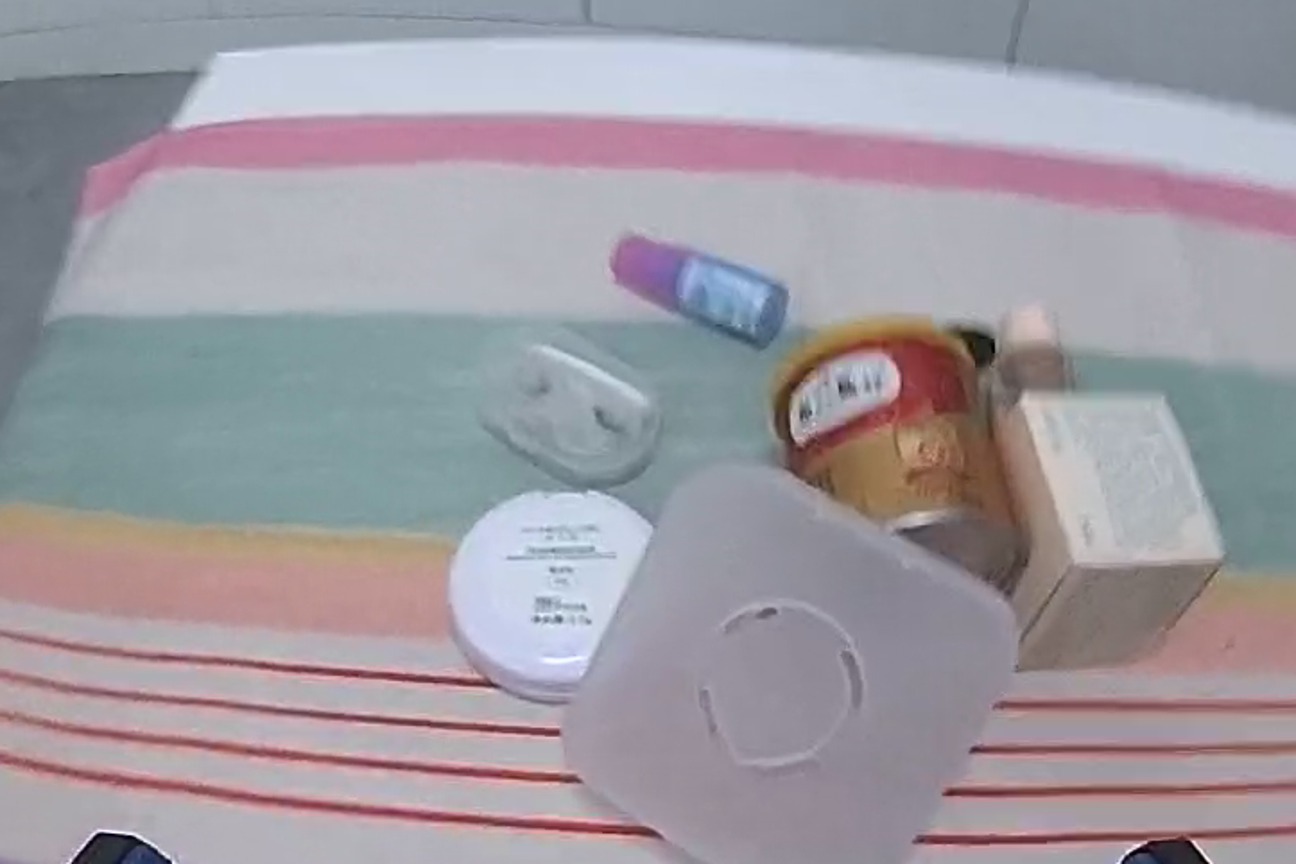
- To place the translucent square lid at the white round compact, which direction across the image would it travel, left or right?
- left
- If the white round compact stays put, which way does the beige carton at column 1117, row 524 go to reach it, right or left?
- left
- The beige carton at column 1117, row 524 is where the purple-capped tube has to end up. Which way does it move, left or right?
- right
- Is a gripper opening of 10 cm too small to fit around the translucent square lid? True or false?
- false
